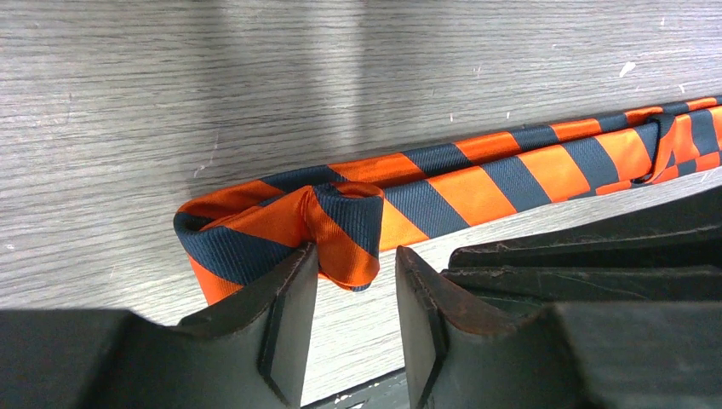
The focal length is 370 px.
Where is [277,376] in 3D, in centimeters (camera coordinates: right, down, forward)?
(-1.8, 3.6, 7.9)

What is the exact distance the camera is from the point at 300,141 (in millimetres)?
143

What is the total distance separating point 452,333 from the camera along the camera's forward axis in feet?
0.205

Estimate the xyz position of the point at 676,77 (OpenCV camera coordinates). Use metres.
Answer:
(0.194, -0.080, 0.224)

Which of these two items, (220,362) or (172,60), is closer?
(220,362)

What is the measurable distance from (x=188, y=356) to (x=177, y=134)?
97 millimetres

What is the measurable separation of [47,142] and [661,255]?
16.8 cm

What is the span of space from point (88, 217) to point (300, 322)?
82 millimetres

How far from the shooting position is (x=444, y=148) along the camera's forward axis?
6.66 inches

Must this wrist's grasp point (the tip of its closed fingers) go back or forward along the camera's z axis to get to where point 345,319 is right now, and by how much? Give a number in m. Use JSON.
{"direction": "forward", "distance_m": 0.055}

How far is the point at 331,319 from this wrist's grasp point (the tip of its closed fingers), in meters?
0.068

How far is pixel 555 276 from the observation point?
9.0 centimetres

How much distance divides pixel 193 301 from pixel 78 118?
0.274 feet

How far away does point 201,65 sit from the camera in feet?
0.382

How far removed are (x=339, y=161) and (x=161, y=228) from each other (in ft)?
0.240

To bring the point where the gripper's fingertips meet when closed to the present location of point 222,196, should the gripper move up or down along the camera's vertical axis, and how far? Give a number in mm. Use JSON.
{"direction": "up", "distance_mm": 22}

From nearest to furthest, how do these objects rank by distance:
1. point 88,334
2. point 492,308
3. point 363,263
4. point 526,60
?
point 88,334
point 492,308
point 363,263
point 526,60

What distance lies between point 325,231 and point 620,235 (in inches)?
3.41

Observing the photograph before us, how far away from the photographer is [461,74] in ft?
0.521

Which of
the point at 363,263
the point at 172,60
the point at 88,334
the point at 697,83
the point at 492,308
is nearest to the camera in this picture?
the point at 88,334

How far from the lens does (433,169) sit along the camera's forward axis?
0.562ft

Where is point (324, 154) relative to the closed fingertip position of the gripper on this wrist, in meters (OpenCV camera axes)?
(-0.012, -0.039, 0.000)

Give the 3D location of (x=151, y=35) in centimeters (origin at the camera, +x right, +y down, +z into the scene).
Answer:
(-6.2, -5.1, 10.7)

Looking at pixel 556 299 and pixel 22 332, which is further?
pixel 556 299

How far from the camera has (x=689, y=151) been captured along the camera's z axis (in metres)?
0.249

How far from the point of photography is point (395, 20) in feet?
0.445

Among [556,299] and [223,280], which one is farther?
[223,280]
